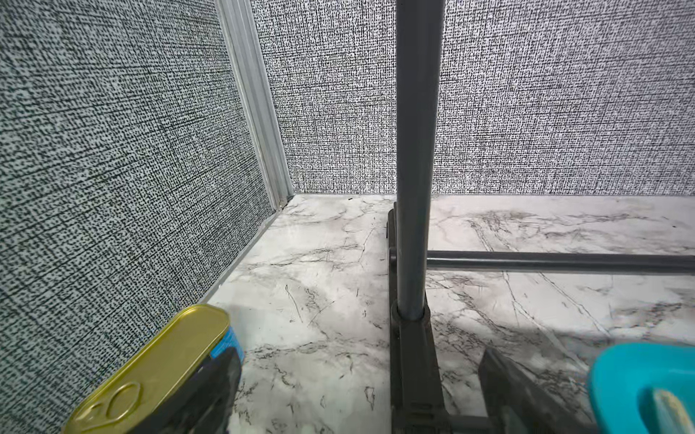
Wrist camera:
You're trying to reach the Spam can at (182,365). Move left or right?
left
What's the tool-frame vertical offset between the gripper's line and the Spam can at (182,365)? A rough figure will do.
down by 3 inches
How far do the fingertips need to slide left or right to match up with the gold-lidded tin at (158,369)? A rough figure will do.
left by 5 inches
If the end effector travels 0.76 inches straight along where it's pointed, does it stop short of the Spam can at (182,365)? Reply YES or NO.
YES
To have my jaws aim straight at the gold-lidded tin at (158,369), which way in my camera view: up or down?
down
